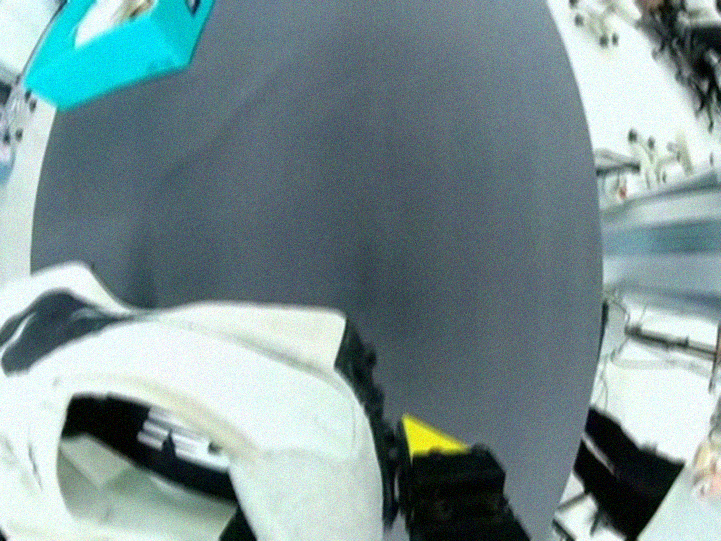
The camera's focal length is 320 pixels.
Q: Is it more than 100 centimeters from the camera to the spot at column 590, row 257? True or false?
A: False
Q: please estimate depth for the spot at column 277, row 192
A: 37.3 centimeters
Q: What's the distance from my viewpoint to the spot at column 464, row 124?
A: 39.4 centimeters
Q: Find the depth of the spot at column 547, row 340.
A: 40.0 centimeters
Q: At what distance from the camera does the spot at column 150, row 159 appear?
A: 36.0 centimeters
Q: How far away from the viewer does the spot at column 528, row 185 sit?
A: 40.0 centimeters
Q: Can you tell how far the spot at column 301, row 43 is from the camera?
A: 37.8 centimeters
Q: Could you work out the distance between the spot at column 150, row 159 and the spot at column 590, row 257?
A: 66.9 centimeters
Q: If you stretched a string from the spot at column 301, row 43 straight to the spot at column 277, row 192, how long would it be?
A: 24.2 centimeters
